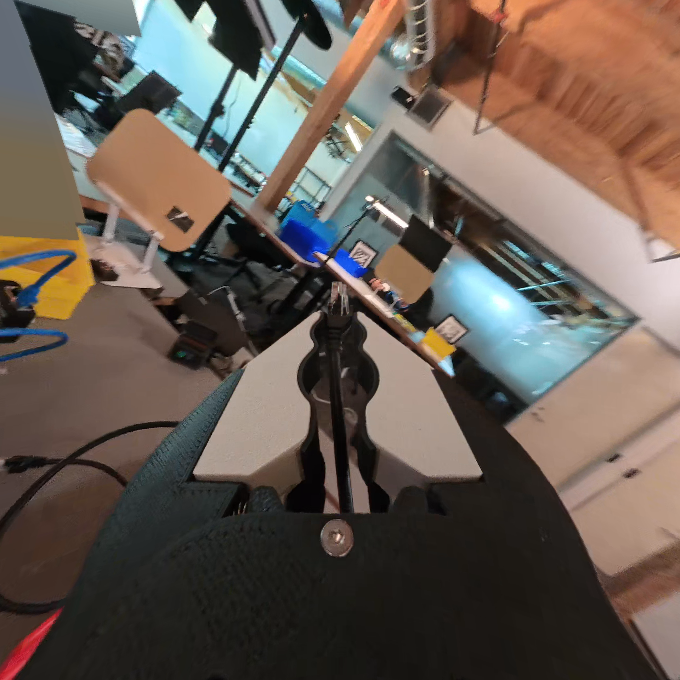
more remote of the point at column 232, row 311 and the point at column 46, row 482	The point at column 232, row 311
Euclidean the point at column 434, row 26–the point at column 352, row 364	287 cm
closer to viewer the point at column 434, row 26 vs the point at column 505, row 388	The point at column 434, row 26
